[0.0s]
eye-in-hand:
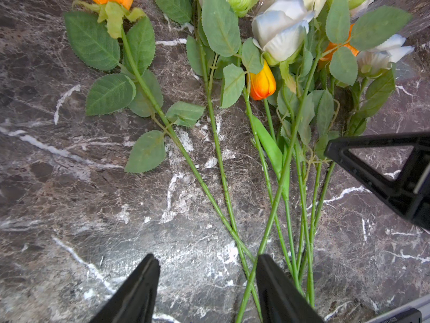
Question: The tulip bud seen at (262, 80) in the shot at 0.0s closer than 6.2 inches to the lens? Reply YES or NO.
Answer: NO

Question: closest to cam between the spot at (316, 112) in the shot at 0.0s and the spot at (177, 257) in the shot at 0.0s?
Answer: The spot at (177, 257) in the shot at 0.0s

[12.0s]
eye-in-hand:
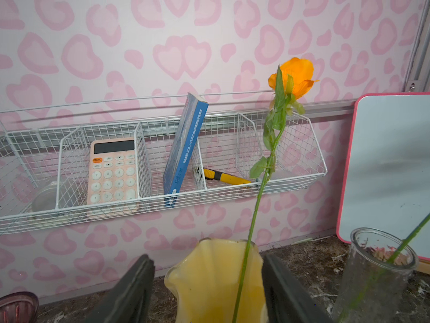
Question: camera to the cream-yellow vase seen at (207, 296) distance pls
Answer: 10.2 inches

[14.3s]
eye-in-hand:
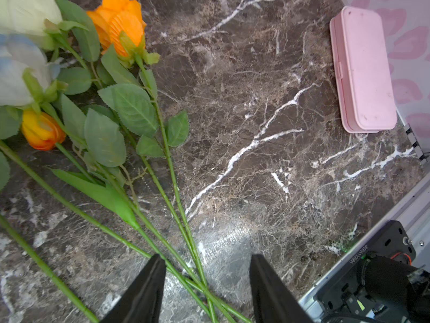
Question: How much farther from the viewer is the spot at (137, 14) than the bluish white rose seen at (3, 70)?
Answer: 2.5 inches

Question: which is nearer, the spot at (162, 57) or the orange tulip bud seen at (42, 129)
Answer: The orange tulip bud seen at (42, 129)

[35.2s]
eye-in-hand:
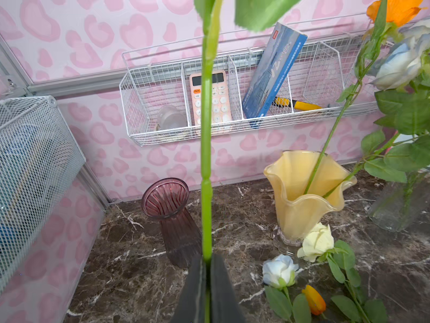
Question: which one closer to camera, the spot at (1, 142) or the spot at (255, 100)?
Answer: The spot at (1, 142)

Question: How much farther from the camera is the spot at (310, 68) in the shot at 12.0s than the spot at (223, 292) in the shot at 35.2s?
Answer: 8.2 inches

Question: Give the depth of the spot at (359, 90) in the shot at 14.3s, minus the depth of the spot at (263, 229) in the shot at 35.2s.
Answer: -8.3 inches

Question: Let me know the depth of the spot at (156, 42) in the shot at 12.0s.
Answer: 13.6 inches

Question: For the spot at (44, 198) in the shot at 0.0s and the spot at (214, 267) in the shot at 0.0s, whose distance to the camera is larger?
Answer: The spot at (214, 267) in the shot at 0.0s

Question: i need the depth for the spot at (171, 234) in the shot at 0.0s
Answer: 8.0 inches

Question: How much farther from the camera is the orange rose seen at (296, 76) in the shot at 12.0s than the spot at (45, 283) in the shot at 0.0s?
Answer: 4.8 inches

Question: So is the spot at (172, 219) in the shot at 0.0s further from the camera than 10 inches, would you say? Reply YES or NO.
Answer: NO

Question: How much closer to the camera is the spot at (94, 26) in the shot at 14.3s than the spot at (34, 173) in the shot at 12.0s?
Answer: 6.6 inches

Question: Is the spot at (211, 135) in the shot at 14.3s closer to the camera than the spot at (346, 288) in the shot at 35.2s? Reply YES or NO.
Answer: YES

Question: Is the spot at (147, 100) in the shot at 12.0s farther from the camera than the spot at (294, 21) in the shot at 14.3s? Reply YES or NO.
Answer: YES

